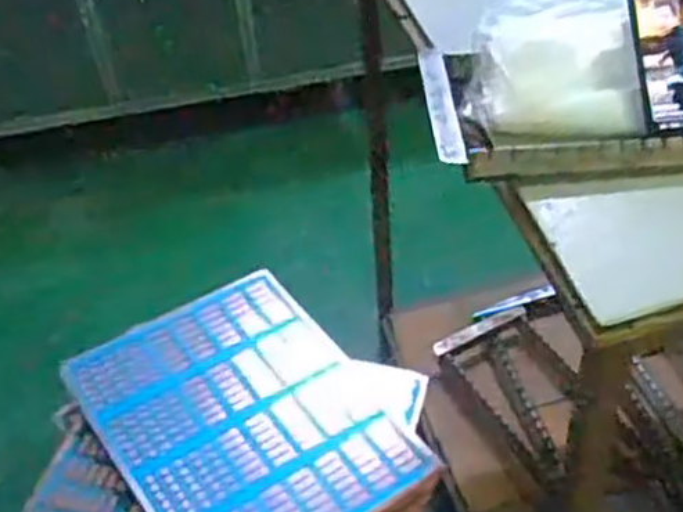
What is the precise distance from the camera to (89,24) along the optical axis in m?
1.900

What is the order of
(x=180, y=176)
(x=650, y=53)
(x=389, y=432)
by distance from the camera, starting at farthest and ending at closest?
(x=180, y=176) > (x=389, y=432) > (x=650, y=53)

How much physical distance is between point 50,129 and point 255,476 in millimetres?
1254

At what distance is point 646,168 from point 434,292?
35.29 inches

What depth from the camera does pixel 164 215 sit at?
191.5 centimetres

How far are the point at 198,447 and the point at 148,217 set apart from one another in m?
1.061

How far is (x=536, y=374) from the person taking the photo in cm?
149.7

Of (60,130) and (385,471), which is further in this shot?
(60,130)

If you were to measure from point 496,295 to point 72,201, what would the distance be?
0.885 meters

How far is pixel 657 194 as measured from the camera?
0.779 meters

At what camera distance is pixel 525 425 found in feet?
4.534

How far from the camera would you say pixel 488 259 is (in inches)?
63.16

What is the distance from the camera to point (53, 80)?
190.2 centimetres

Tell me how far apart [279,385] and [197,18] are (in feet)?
3.967

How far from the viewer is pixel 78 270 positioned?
6.292 feet

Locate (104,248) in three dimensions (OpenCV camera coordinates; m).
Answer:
(-0.467, -0.011, 1.927)

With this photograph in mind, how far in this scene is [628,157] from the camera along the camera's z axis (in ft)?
2.491

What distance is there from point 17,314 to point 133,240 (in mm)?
261

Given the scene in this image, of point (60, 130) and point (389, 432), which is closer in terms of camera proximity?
point (389, 432)

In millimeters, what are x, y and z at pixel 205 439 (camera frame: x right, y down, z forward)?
(-131, 184, 920)

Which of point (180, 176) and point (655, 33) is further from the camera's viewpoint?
point (180, 176)

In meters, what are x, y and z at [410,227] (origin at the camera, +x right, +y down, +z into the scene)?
(0.131, -0.050, 1.648)

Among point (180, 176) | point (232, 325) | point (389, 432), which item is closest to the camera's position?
point (389, 432)
